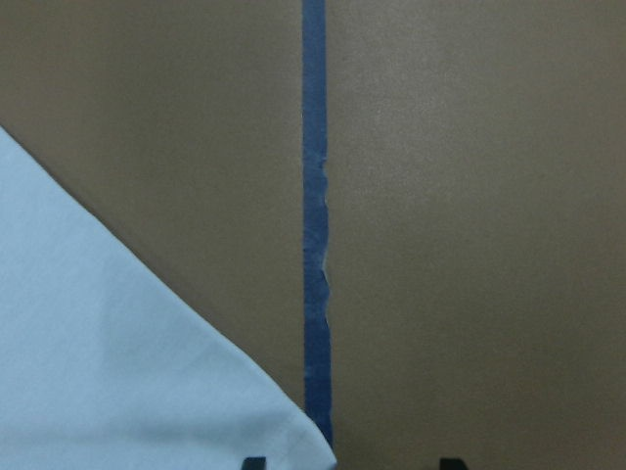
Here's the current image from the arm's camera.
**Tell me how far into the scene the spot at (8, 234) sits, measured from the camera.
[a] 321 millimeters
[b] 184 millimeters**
[b]

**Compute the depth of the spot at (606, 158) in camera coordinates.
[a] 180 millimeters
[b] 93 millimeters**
[a]

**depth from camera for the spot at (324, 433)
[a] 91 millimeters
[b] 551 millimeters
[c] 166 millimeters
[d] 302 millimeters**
[c]

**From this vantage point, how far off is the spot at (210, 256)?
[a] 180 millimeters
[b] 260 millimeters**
[a]

